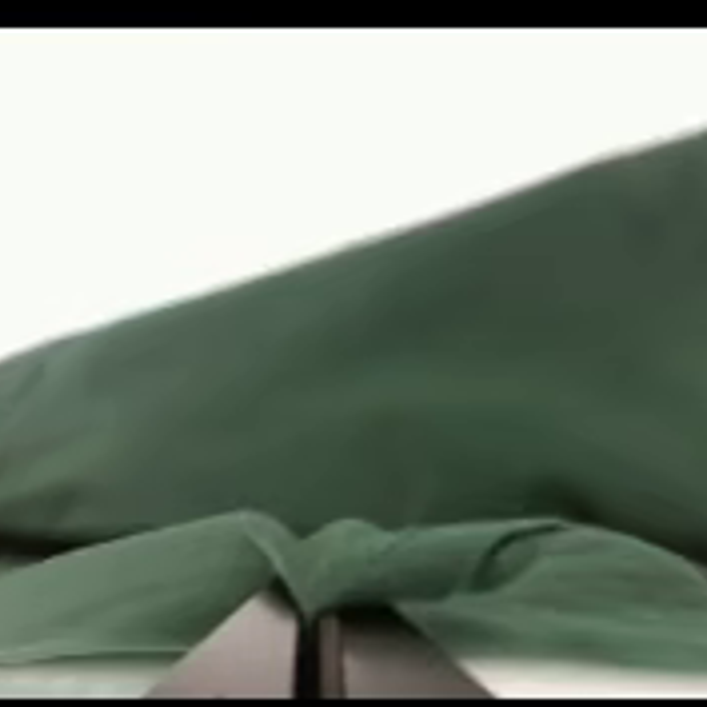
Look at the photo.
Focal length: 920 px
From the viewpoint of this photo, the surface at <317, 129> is 14.7 in away.
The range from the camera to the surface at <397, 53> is 13.9 in.
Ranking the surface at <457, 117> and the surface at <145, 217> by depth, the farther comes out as the surface at <145, 217>.
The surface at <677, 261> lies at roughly 11.1 in from the camera.
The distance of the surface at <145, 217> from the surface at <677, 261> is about 10.1 in.
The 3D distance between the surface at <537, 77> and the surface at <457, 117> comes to 1.2 in.
